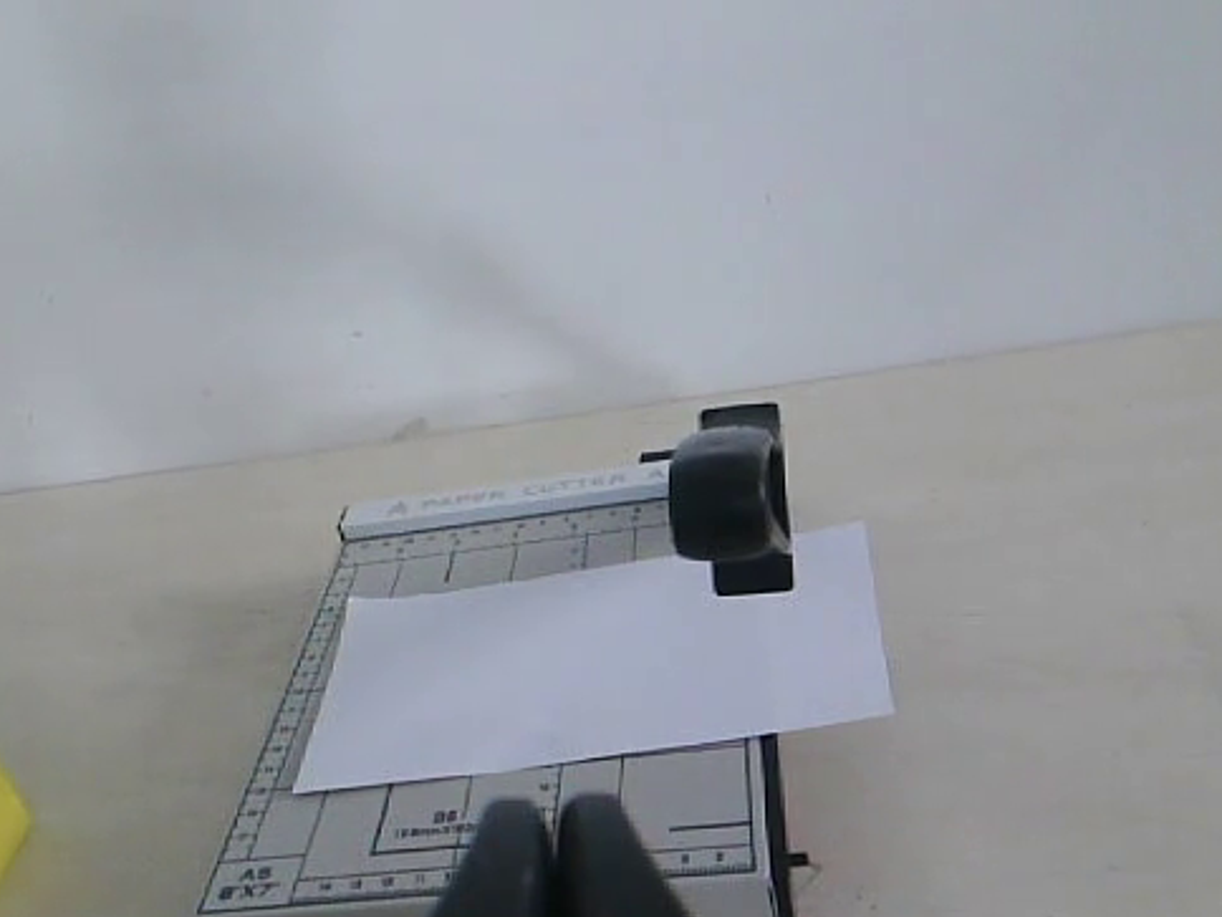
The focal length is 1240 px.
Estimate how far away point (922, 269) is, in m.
0.62
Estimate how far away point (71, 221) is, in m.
0.65
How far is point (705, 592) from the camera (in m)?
0.47
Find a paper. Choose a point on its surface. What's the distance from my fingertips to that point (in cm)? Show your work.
Where the fingertips would meet: pixel (550, 881), depth ~ 12.0 cm
Paper: pixel (569, 668), depth ~ 45.1 cm
Ahead = object depth - fingertip depth = 45.1 - 12.0 = 33.1 cm
Right of the fingertips ~ 0.5 cm
Down from the fingertips ~ 1.1 cm
Total distance = sqrt(ahead**2 + right**2 + down**2) = sqrt(33.1**2 + 0.5**2 + 1.1**2) = 33.1 cm
